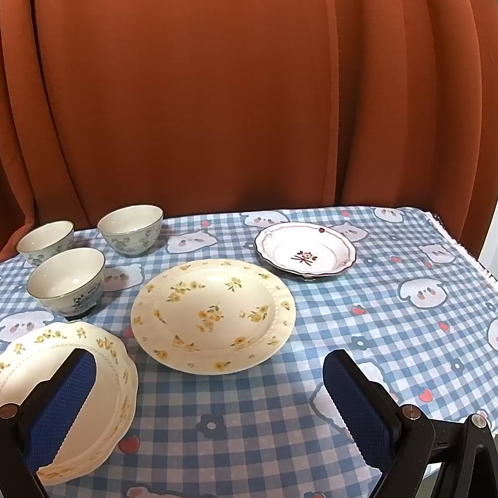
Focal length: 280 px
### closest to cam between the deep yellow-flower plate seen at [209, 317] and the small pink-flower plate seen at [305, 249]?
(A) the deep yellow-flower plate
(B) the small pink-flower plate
A

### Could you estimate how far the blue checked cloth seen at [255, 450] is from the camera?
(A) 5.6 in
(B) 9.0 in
B

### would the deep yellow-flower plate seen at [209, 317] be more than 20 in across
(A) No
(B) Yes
A

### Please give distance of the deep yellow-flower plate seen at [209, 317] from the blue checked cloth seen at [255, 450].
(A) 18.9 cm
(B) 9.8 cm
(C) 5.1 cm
A

